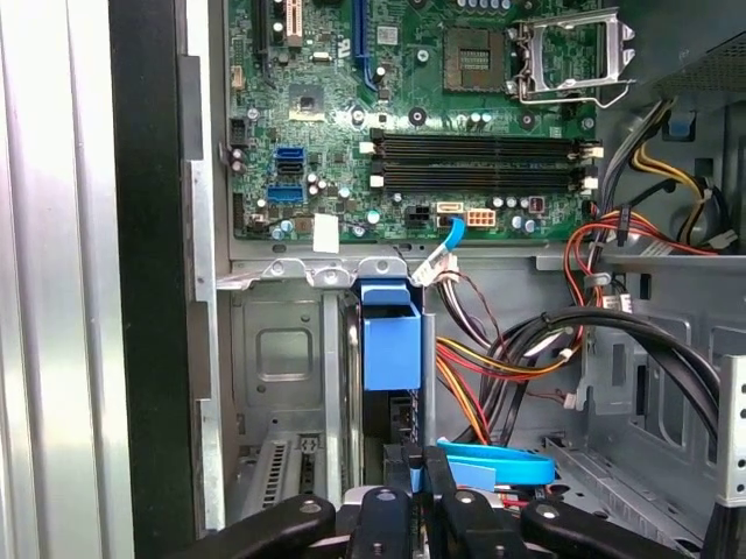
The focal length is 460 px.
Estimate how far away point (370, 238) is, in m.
0.304
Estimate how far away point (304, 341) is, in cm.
31.8
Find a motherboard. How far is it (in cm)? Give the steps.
Location: (377, 115)
Endpoints: (229, 121), (595, 121)
Size in the image = 595 − 229 = 366 px
Real size ≈ 24.4 cm
Depth = focal length × real size / size in the image = 460 × 24.4 / 366 = 30.7 cm
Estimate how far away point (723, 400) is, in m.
0.181
